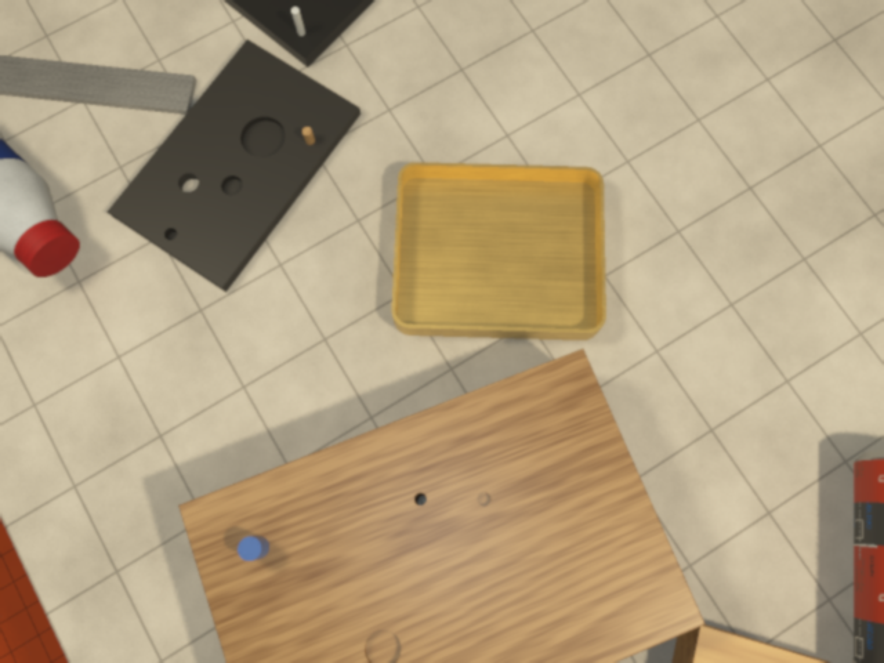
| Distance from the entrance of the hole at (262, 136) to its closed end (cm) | 0.5 cm |
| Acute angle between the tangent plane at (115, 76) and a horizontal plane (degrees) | 0° |
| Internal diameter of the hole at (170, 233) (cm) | 0.7 cm |
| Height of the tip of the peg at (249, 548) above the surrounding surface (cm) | 1.6 cm |
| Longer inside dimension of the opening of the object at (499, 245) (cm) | 11.1 cm |
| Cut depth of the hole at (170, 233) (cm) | 0.7 cm |
